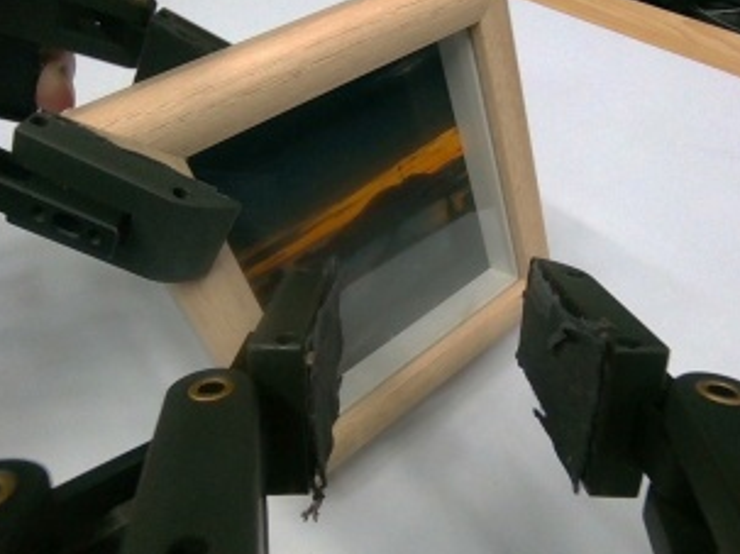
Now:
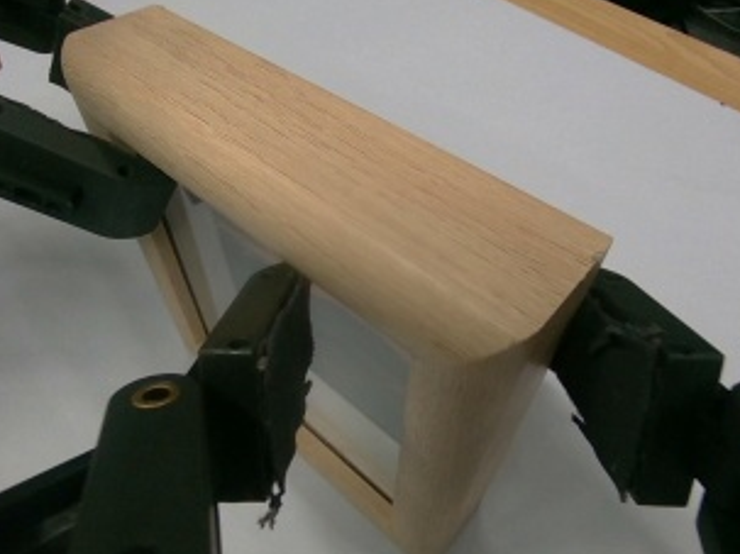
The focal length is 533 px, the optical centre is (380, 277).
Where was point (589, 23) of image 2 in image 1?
[606, 16]
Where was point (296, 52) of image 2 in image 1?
hidden
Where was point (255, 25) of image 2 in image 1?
hidden
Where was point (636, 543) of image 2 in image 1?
hidden
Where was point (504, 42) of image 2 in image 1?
[527, 36]
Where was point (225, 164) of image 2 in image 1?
moved
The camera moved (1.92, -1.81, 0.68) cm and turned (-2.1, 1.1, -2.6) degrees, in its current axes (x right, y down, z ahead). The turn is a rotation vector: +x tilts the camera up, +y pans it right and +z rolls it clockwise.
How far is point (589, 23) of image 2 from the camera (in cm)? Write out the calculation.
In image 1: (606, 16)
Lens distortion: small
Without the rotation = (606, 16) rotated by (2.1, -1.1, 2.6) degrees = (610, 4)
Disparity in x = 610 − 589 = 21 px
Pixels from centre = 610 − 380 = 230 px
Depth = (focal length × move right − pixels from centre × move ahead) ÷ disparity = (533 × 1.92 − 230 × 0.68) ÷ 21 = (1023.36 − 156.4) ÷ 21 = 866.96 ÷ 21 = 41.3 cm
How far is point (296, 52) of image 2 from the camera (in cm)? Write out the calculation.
In image 1: hidden, so can't triangulate
Estimated depth ≈ 34.3 cm
